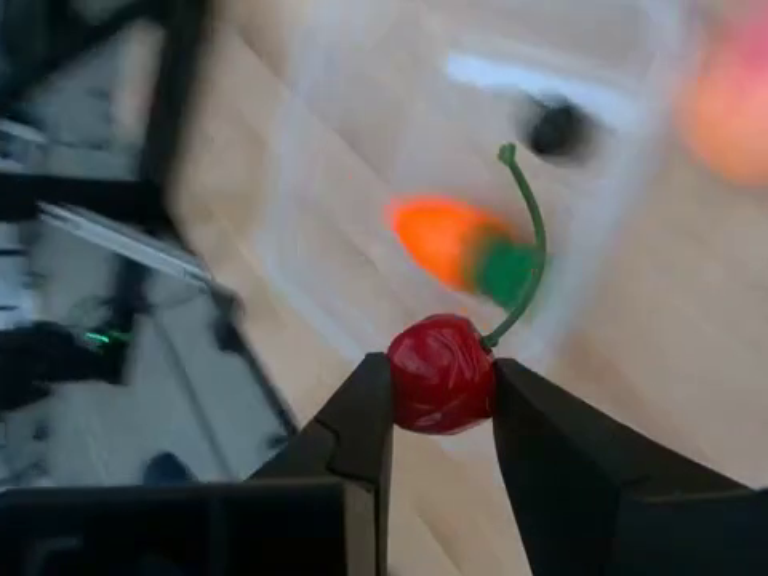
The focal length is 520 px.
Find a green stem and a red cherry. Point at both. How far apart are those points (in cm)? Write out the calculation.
Green stem: at (506, 154), depth: about 24.2 cm
Red cherry: at (442, 360), depth: about 10.5 cm
Gap across the image: about 9.0 cm
Depth gap = 24.2 - 10.5 = 13.7 cm
Total distance = sqrt(gap across the image^2 + depth gap^2) = sqrt(9.0^2 + 13.7^2) = 16.4 cm
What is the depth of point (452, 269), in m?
0.23
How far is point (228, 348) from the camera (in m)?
0.47
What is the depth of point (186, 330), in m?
0.53
